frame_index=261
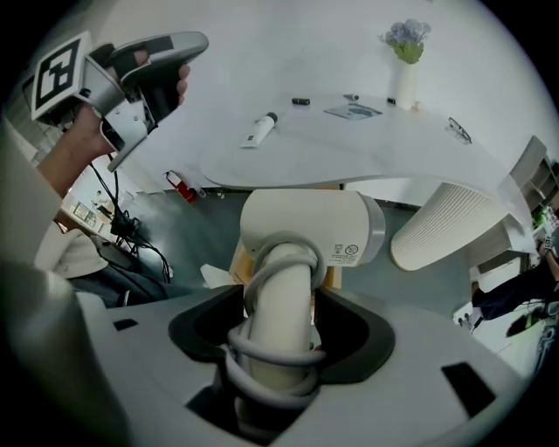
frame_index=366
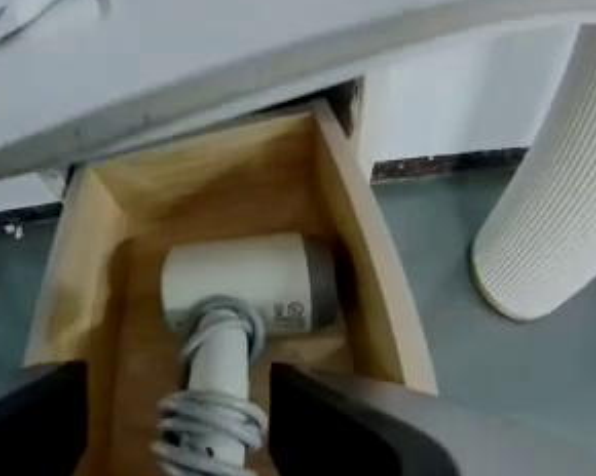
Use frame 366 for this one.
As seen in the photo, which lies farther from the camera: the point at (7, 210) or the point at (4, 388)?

point at (7, 210)

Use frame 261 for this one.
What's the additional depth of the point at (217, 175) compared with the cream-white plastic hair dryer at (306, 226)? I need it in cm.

13.7

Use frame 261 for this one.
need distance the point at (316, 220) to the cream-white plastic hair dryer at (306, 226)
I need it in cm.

0.9

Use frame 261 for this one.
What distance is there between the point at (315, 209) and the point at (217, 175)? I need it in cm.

21.3

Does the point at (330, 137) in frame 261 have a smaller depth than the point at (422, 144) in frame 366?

yes

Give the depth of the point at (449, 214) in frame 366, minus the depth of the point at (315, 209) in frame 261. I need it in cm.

87.4

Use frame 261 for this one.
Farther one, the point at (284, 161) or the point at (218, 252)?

point at (218, 252)

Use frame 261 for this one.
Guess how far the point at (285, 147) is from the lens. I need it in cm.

23.4

